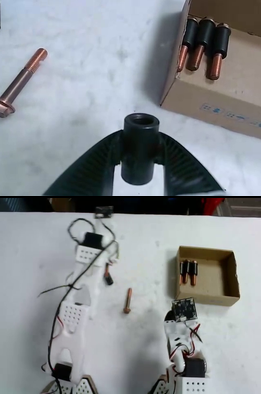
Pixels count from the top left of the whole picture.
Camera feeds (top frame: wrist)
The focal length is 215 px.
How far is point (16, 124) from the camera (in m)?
0.180
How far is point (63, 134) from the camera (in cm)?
18.3
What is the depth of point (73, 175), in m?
0.093
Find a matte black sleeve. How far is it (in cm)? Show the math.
Pixel: (140, 158)
Edge pixels: (140, 185), (143, 113)
Apparent span = sqrt((143 - 140)^2 + (185 - 113)^2) = 72 px
Actual span: about 4.3 cm
Distance from the camera = focal length * actual span / apparent span = 215 * 4.3 / 72 = 12.8 cm
